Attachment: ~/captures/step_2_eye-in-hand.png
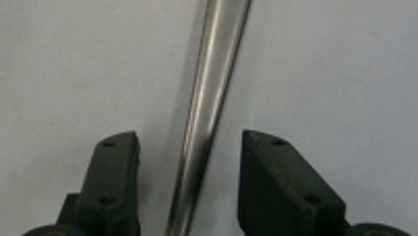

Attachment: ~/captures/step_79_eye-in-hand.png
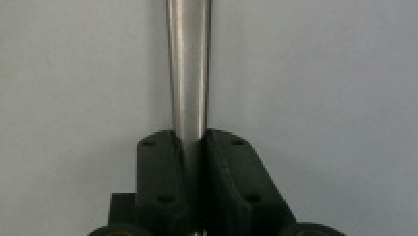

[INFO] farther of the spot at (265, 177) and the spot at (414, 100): the spot at (414, 100)
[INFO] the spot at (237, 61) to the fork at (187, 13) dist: 2.0 centimeters
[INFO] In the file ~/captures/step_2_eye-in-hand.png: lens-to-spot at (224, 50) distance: 12.0 centimeters
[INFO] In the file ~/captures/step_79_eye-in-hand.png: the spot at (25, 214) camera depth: 10.2 centimeters
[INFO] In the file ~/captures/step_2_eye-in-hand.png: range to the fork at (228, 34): 12.0 centimeters
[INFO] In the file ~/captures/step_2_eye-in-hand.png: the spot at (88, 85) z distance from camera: 11.4 centimeters
